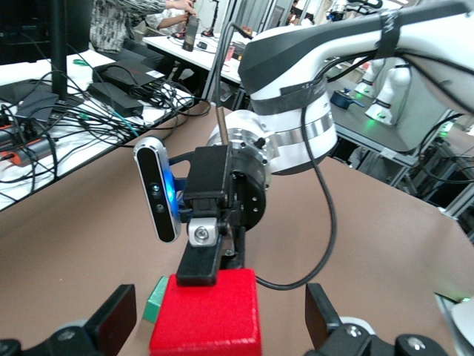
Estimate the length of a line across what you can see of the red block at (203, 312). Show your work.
Physical size ≈ 5.5 cm
Endpoints: (159, 312), (258, 312)
Size in pixels = 258 - 159 = 99 px
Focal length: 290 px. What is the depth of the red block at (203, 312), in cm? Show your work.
Distance = focal length × physical size / size in pixels = 290 × 5.5 / 99 = 16.1 cm
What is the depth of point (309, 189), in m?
1.021
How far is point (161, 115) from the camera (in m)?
1.117
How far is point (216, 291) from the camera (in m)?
0.170
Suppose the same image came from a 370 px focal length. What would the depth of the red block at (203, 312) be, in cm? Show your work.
Distance = focal length × physical size / size in pixels = 370 × 5.5 / 99 = 20.6 cm
